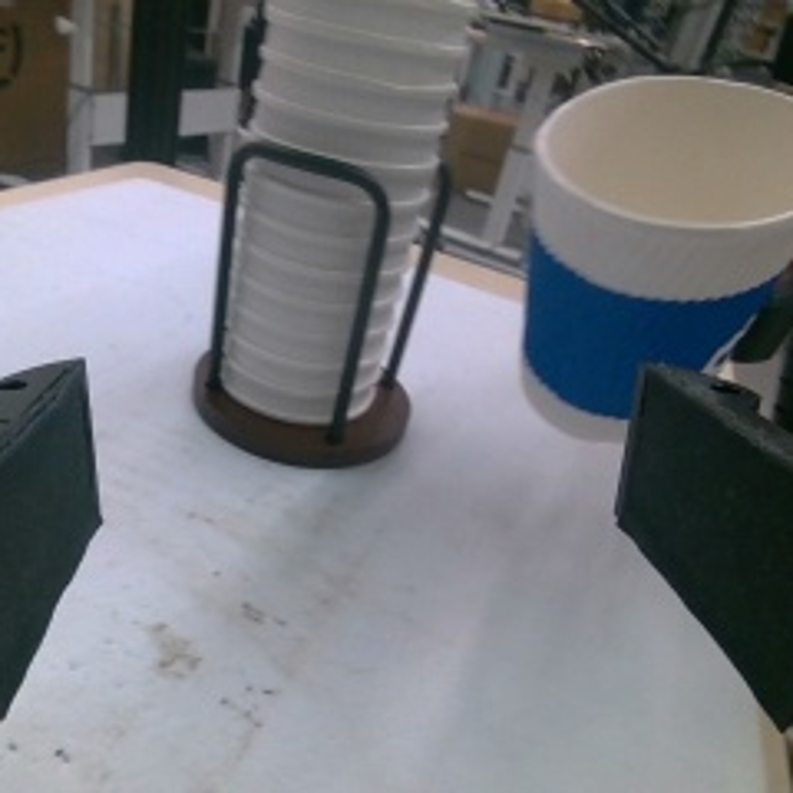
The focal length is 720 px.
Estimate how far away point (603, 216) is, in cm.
17.5
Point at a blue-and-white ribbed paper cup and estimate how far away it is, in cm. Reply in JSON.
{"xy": [695, 170], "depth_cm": 20.6}
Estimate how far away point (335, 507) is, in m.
0.297
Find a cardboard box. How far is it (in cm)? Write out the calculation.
Position in the image: (480, 127)
Edge pixels: (469, 188), (485, 110)
Apparent size = √((485 − 469)² + (188 − 110)²) = 80 px
True size ≈ 33.0 cm
Distance from the camera = focal length × true size ÷ apparent size = 720 × 33.0 ÷ 80 = 297.0 cm
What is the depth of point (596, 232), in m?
0.180
